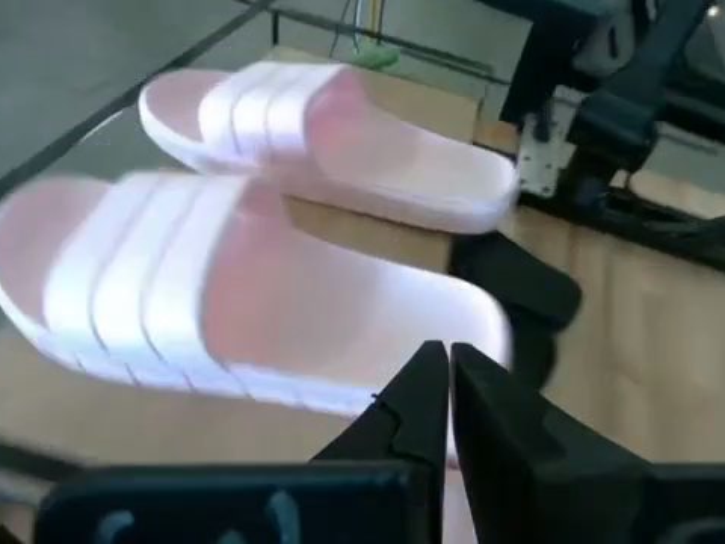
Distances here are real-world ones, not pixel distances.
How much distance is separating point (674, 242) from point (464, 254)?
0.956ft

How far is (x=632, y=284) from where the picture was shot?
1.733 ft

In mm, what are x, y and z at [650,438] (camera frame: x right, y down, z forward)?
(251, 146, 403)

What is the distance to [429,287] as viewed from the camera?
0.259m

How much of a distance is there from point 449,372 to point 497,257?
416 millimetres

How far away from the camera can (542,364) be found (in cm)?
41.6

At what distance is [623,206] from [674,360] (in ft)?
0.691

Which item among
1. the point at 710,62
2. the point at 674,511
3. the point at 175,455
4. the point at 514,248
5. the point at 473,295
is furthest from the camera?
the point at 710,62

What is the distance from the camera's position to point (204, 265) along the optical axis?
0.715 feet

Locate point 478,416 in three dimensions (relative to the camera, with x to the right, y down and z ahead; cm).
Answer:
(1.8, 2.3, 7.6)

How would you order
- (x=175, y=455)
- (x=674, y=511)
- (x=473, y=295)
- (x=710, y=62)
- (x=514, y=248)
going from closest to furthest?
1. (x=674, y=511)
2. (x=473, y=295)
3. (x=175, y=455)
4. (x=514, y=248)
5. (x=710, y=62)

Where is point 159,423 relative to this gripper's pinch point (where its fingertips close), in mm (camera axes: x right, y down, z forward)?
(-168, 91, 262)

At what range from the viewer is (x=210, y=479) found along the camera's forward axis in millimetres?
35

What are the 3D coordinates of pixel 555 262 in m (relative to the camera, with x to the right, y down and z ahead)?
(0.220, -0.011, 0.542)

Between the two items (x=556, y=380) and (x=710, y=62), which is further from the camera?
(x=710, y=62)

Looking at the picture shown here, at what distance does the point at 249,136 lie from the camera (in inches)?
12.63

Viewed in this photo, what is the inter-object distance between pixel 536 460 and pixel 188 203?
22.2cm

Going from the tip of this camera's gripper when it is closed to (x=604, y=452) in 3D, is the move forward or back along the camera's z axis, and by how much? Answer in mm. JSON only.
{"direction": "back", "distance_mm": 51}

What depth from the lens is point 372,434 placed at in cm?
6.5

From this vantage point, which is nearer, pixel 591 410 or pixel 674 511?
pixel 674 511

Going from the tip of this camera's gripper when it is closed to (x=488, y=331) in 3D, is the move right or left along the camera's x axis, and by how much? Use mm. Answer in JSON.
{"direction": "right", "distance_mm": 44}

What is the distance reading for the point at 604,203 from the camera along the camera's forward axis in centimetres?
57.4

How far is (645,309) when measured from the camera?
505 mm

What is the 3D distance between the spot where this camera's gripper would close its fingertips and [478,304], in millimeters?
149

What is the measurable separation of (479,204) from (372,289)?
11.4 centimetres
